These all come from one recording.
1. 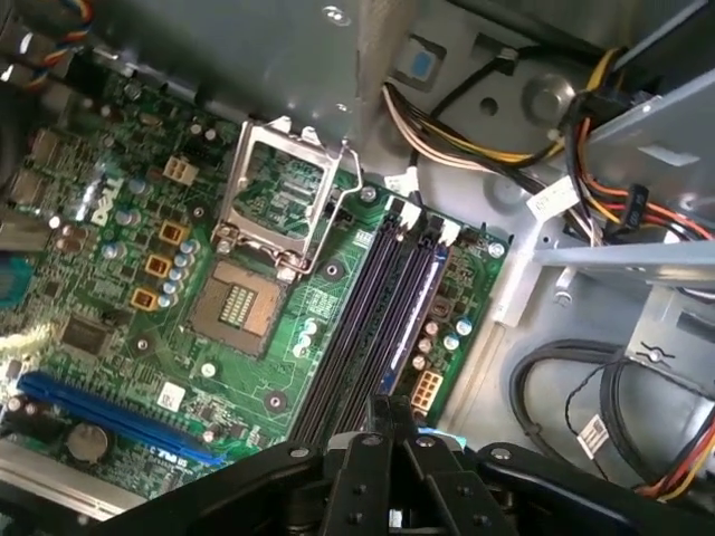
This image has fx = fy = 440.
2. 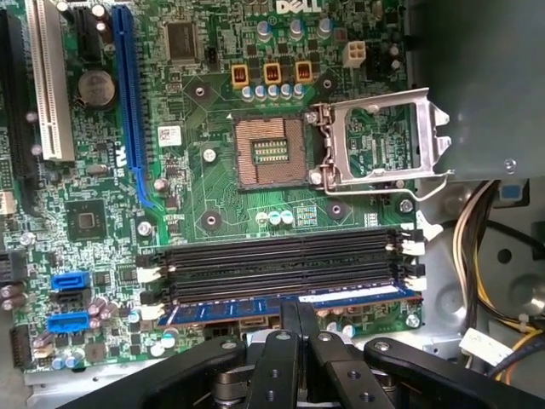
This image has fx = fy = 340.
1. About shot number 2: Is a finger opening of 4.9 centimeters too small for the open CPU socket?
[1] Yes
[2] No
2
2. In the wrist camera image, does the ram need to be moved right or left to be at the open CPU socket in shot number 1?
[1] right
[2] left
2
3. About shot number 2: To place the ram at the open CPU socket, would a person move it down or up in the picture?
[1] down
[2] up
2
